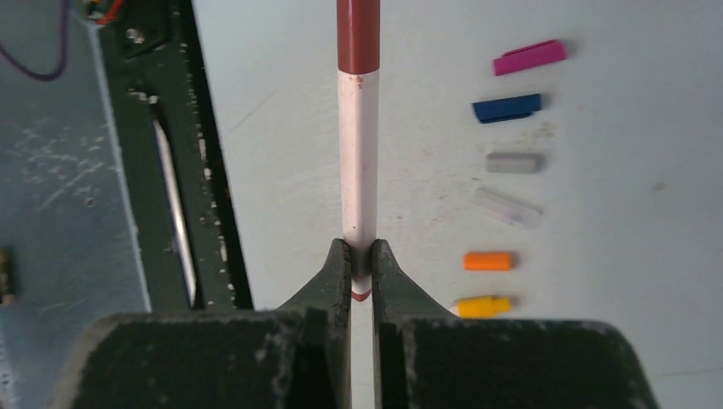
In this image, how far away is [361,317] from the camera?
301 mm

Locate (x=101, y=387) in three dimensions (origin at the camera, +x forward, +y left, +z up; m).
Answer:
(0.031, 0.022, -0.015)

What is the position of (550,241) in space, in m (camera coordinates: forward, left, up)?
(0.240, -0.122, -0.024)

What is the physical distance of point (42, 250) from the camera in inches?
18.74

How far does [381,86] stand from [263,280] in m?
0.202

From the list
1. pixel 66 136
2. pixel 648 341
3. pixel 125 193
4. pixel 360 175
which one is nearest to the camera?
pixel 360 175

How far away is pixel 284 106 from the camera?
312mm

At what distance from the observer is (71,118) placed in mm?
427

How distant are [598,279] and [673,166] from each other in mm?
78

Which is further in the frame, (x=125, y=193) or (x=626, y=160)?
(x=125, y=193)

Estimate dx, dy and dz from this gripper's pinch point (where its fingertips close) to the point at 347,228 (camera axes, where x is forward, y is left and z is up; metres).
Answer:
(-0.013, 0.006, 0.009)

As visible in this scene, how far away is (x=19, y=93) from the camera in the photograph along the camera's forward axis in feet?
1.526

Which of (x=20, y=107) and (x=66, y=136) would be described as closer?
(x=66, y=136)

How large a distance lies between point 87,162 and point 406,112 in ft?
1.260

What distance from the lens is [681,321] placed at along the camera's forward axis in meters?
0.215

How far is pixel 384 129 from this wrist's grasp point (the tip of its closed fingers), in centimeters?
15.0

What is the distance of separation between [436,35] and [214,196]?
0.243 metres

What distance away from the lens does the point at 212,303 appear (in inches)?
14.35

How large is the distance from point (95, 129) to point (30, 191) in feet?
0.537

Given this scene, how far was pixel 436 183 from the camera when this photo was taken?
26.6cm

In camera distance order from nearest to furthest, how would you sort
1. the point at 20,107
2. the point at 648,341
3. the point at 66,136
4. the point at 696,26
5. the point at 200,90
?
the point at 696,26
the point at 648,341
the point at 200,90
the point at 66,136
the point at 20,107

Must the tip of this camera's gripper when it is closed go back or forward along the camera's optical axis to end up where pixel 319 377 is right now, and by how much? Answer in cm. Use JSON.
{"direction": "back", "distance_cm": 9.7}

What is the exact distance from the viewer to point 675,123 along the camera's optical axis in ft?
0.681

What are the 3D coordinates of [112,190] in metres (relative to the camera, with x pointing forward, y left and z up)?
(0.407, 0.282, 0.016)

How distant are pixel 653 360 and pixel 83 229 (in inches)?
22.12

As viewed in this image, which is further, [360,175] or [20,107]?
[20,107]

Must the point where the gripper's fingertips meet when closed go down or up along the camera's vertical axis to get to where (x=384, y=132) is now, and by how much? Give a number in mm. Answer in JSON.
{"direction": "up", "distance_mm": 73}
